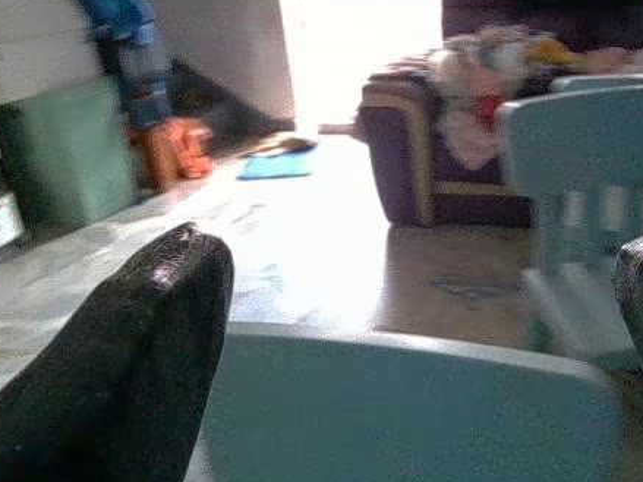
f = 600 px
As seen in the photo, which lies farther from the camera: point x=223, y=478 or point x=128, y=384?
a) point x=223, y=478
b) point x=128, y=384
a)
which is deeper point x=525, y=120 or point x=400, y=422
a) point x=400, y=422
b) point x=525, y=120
b)
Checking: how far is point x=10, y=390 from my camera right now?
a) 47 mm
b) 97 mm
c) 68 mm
c)
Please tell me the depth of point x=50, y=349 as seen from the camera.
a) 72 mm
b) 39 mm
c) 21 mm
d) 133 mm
a)
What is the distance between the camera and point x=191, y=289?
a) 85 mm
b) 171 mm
a)
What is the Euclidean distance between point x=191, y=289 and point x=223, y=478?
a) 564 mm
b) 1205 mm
a)
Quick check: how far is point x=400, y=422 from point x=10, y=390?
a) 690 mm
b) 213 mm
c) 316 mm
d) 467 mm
d)
